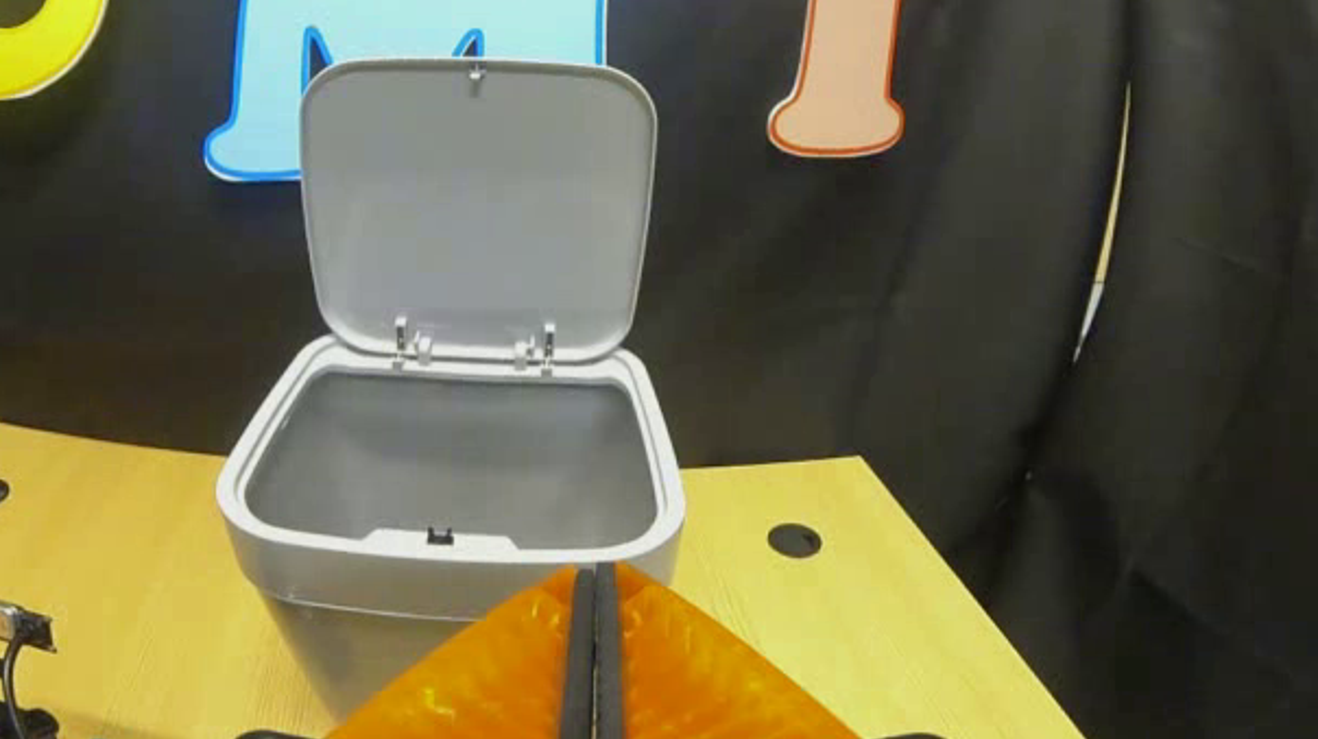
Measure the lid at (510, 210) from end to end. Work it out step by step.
Real size ≈ 18.7 cm
Opposite edges: (305, 198), (644, 219)
Apparent size = √((644 - 305)² + (219 - 198)²) = 340 px
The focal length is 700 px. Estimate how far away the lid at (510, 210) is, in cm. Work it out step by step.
Depth = focal length · real size / apparent size = 700 · 18.7 / 340 = 38.5 cm
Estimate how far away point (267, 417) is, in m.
0.316
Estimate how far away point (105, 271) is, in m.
0.547
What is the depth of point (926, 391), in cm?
69.8
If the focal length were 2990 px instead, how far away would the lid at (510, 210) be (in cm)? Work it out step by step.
Depth = focal length · real size / apparent size = 2990 · 18.7 / 340 = 164.4 cm
